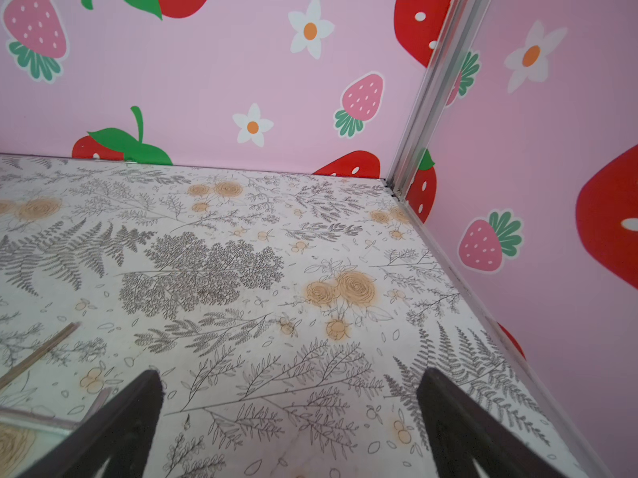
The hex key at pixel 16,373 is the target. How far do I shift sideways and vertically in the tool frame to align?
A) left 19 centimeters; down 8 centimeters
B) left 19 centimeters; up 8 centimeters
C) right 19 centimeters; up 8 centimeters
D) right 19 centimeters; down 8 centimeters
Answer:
A
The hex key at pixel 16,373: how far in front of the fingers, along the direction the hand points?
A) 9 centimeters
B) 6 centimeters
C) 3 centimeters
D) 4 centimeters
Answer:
B
